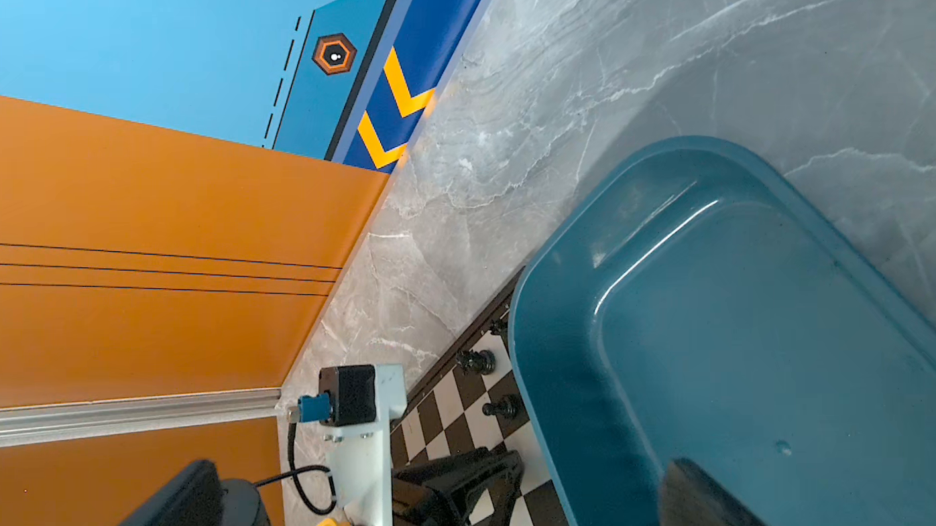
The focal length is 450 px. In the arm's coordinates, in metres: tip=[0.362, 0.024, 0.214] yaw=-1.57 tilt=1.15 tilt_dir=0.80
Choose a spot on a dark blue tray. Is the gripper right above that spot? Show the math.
Dark blue tray: at (714, 336)
Going straight down, the gripper lands at: (814, 405)
Offset right in the image ≈ -0.038 m
Offset up in the image ≈ 0.028 m
Image right, in the arm's axes = (cos(yaw), sin(yaw)) = (cos(-1.57), sin(-1.57)) = (0.001, -1.000)
Image up, in the arm's axes = (-sin(yaw), cos(yaw)) = (1.000, 0.001)
Move = offset right * image right + offset up * image up = -0.038 * (0.001, -1.000) + 0.028 * (1.000, 0.001) = (0.028, 0.038) m
New position = tip + move = (0.362, 0.024) + (0.028, 0.038) = (0.390, 0.062) m
Distance to move = sqrt(0.028^2 + 0.038^2) = 0.047 m
Lined up (within 0.02 m)? 0.047 >= 0.02, so no
